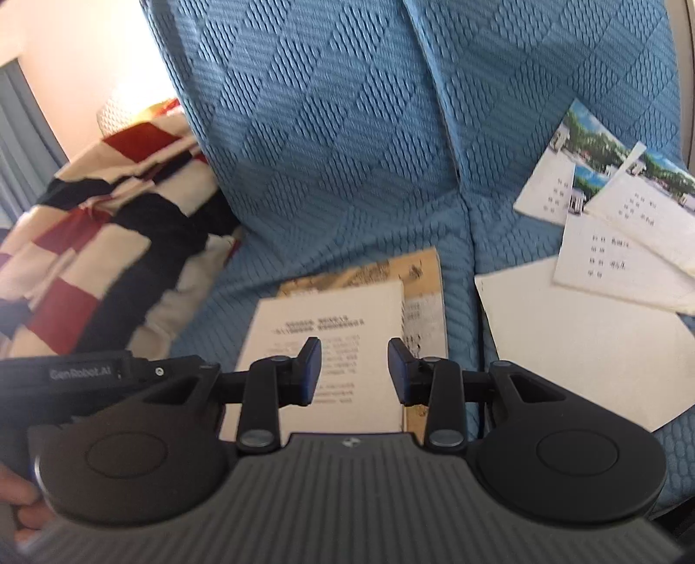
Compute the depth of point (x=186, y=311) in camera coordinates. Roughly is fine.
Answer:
41 cm
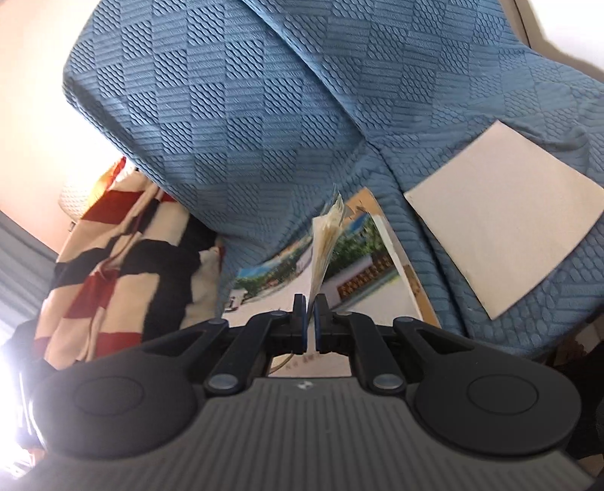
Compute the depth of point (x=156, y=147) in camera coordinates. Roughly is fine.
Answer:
42 cm
